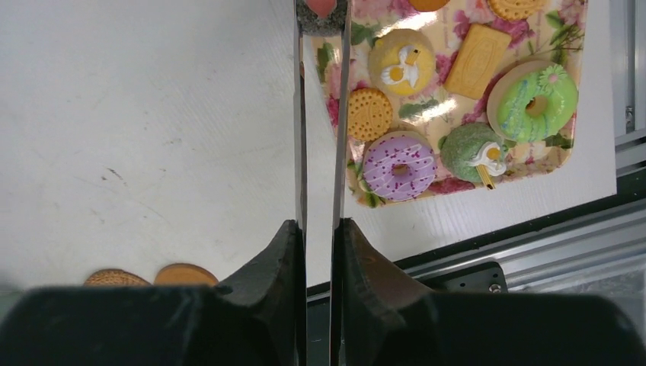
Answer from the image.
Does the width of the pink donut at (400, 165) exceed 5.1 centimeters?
Yes
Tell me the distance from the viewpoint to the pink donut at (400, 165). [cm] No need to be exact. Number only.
31
